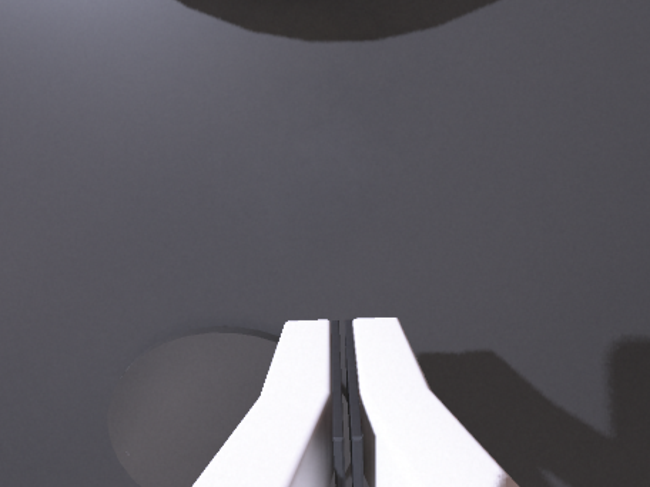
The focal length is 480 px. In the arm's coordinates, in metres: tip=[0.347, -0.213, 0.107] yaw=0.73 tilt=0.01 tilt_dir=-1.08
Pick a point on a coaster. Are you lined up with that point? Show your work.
Coaster: pixel (190, 405)
Going straight down, the gripper lands at: (338, 261)
Error right in the image ≈ -0.051 m
Error up in the image ≈ -0.048 m
Image right, in the arm's axes = (cos(yaw), sin(yaw)) = (cos(0.73), sin(0.73)) = (0.745, 0.667)
Image up, in the arm's axes = (-sin(yaw), cos(yaw)) = (-0.667, 0.745)
Move = error right * image right + error up * image up = -0.051 * (0.745, 0.667) + (-0.048) * (-0.667, 0.745) = (-0.006, -0.070) m
Target = tip + move = (0.347, -0.213) + (-0.006, -0.070) = (0.341, -0.283) m
Distance to move = sqrt((-0.006)^2 + (-0.070)^2) = 0.070 m
Lined up (within 0.02 m)? 0.070 >= 0.02, so no
